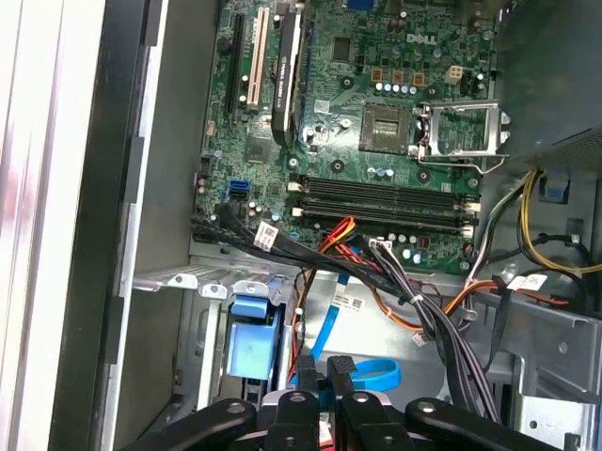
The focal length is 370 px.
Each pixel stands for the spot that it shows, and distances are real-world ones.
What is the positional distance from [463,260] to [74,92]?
0.390 m

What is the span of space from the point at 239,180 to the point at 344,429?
0.241m

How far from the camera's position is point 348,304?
0.925 ft

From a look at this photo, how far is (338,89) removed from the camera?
0.328m

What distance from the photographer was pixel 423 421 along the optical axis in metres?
0.104

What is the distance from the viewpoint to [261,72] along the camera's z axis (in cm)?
32.0

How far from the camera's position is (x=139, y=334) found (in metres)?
0.246

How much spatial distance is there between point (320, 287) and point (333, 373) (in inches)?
7.47

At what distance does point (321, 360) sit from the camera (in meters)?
0.336

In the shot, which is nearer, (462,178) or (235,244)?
(235,244)

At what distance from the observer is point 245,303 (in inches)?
7.12

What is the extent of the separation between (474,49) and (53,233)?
42.0 centimetres

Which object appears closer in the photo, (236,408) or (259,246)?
(236,408)

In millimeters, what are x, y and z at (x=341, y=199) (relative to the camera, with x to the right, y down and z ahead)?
(37, -25, 318)

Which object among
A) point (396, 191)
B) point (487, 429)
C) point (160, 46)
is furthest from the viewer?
point (396, 191)

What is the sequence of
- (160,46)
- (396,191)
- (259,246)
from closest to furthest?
(160,46), (259,246), (396,191)

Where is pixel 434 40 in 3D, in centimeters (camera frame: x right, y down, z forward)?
(11.9, -16.7, 32.7)

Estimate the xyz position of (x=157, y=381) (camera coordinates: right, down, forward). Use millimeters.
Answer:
(-109, 117, 286)

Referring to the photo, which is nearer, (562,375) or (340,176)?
(562,375)

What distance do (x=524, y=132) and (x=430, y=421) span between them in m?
0.250

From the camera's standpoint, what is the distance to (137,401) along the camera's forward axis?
0.812 feet

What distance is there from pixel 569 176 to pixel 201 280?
0.315 meters

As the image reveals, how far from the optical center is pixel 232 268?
336 mm
